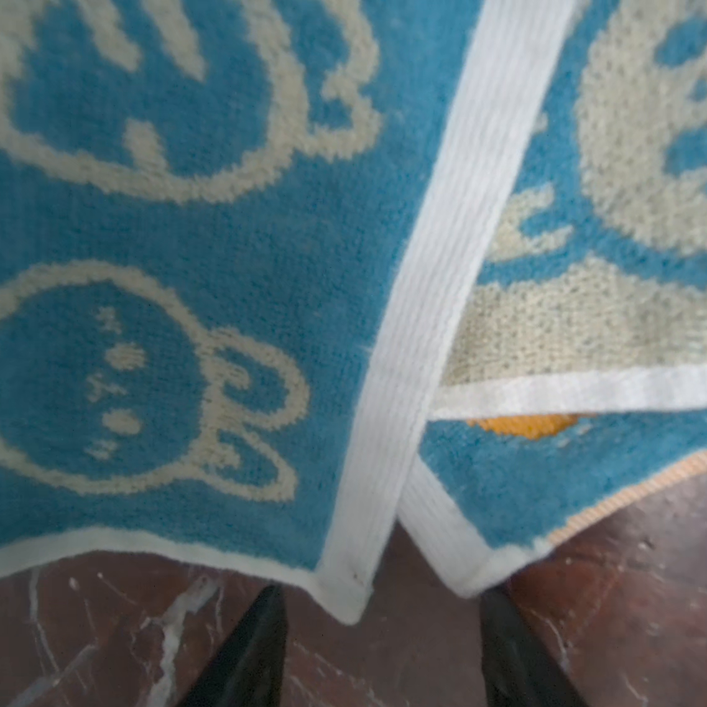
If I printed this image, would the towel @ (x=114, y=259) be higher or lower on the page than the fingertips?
higher

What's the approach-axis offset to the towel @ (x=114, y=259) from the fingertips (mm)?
approx. 19 millimetres

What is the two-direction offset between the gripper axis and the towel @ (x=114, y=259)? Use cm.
5.0 centimetres to the left / 7.0 centimetres up

